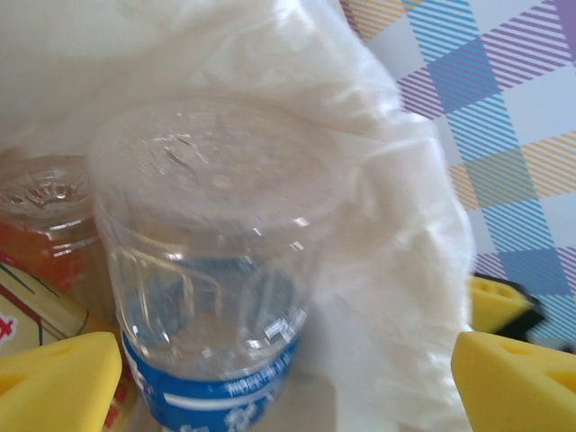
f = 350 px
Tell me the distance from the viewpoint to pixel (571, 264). 55.1 centimeters
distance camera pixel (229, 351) 10.9 centimeters
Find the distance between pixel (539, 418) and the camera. 6.5 centimeters
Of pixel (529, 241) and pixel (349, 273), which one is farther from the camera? pixel (529, 241)
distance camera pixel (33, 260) 15.2 centimeters
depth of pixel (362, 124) 9.7 centimeters
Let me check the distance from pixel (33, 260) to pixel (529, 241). 67.2 centimeters
